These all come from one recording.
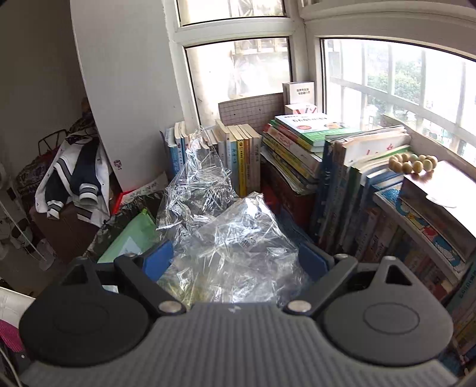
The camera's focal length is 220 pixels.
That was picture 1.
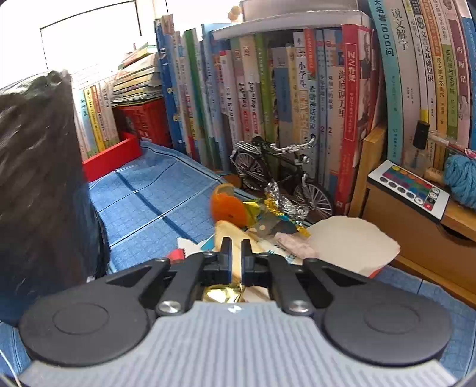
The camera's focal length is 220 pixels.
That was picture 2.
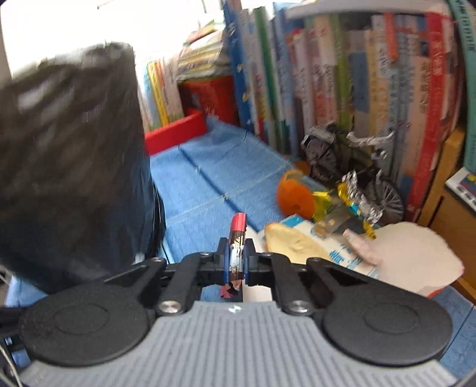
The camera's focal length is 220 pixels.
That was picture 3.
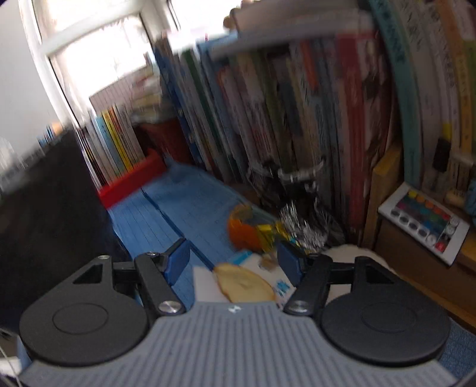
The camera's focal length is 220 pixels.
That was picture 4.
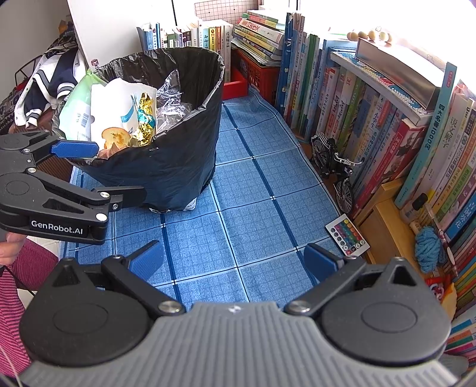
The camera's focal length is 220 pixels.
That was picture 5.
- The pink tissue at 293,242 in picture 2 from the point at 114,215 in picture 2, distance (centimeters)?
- approx. 28.0 cm
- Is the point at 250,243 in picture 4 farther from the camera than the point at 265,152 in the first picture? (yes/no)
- no
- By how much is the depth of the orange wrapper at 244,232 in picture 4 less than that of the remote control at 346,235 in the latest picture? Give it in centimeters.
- 9.3 cm
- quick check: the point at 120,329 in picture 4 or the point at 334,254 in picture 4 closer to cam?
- the point at 120,329 in picture 4
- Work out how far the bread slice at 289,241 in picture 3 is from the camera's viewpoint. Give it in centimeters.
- approx. 20.4 cm
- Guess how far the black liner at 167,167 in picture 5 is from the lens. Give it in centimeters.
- approx. 23.9 cm
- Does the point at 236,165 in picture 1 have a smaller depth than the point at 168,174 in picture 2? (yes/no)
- no
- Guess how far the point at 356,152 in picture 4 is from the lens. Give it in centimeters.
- approx. 15.9 cm
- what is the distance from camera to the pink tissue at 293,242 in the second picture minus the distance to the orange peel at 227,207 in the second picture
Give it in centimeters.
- approx. -4.9 cm
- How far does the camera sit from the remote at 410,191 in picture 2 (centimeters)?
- approx. 15.4 cm
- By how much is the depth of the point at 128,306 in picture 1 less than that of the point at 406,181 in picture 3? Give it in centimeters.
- 13.8 cm
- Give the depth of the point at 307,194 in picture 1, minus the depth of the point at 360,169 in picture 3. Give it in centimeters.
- 26.0 cm
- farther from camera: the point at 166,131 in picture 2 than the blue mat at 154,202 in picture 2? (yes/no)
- yes
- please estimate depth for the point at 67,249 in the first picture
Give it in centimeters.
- approx. 78.0 cm
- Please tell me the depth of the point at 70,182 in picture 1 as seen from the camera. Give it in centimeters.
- approx. 64.7 cm
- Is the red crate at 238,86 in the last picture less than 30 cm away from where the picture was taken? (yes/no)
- no
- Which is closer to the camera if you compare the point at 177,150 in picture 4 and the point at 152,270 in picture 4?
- the point at 152,270 in picture 4
